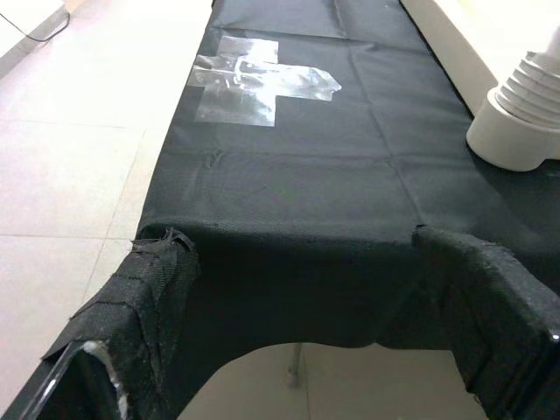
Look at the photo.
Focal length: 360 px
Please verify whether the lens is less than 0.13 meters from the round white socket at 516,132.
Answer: no
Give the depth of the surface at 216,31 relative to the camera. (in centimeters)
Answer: 39.9 centimeters
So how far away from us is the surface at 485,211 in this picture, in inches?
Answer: 9.6 inches
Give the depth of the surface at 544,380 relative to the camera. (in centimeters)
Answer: 6.1 centimeters
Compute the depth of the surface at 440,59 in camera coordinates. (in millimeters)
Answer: 393 millimeters
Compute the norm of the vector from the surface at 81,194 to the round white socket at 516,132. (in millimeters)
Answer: 1056 millimeters
